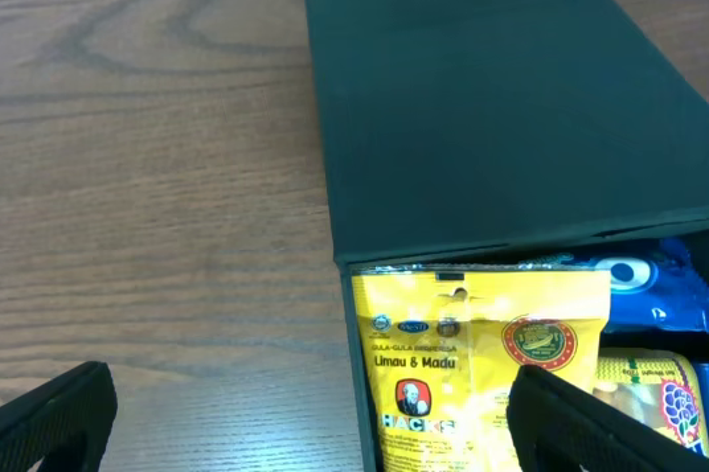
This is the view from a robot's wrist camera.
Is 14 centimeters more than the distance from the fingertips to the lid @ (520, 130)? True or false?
false
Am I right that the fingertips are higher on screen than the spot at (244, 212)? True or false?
false
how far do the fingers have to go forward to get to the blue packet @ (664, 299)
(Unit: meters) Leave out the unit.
0.115
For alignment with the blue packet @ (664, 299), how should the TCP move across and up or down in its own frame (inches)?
7.4 to the right / 2.2 down
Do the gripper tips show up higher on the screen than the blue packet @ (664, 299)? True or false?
false
